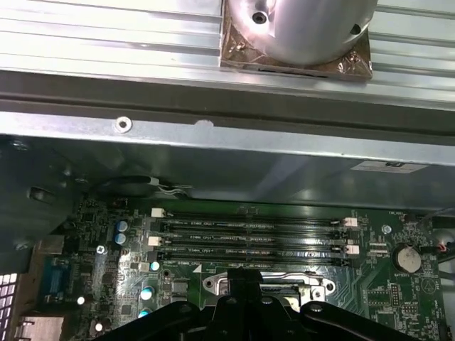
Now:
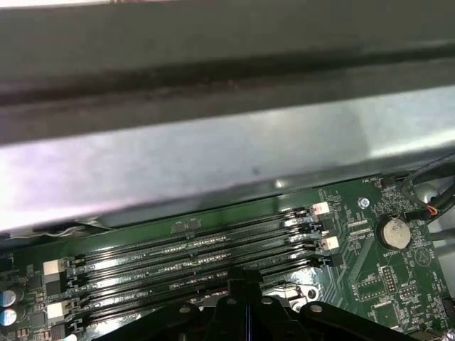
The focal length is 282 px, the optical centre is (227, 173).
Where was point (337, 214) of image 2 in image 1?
[362, 232]
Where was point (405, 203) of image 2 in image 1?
[422, 239]
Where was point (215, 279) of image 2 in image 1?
[260, 255]
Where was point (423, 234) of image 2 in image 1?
[432, 267]
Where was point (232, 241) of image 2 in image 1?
[278, 231]
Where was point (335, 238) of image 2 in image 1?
[357, 247]
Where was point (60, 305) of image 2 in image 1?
[157, 238]
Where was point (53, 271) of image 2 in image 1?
[157, 215]
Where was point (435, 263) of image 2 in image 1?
[438, 294]
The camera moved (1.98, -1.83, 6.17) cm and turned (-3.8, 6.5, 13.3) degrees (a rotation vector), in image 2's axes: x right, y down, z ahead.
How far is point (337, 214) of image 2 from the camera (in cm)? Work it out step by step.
Match in image 1: (362, 232)
Lens distortion: small
With the camera's turn undone = (362, 232) rotated by (3.8, -6.5, -13.3) degrees = (331, 183)
Parallax in y = 183 - 214 = -31 px
Pixels from centre = 183 - 173 = 10 px
Depth = (focal length · move down - pixels from centre · move ahead) / parallax = (282 · (-1.83) - 10 · 6.17) / (-31) = (-516.06 - 61.7) / (-31) = -577.76 / (-31) = 18.6 cm
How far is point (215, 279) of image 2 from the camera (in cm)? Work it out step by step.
Match in image 1: (260, 255)
Lens distortion: small
With the camera's turn undone = (260, 255) rotated by (3.8, -6.5, -13.3) degrees = (243, 229)
Parallax in y = 229 - 279 = -50 px
Pixels from centre = 229 - 173 = 56 px
Depth = (focal length · move down - pixels from centre · move ahead) / parallax = (282 · (-1.83) - 56 · 6.17) / (-50) = (-516.06 - 345.52) / (-50) = -861.58 / (-50) = 17.2 cm
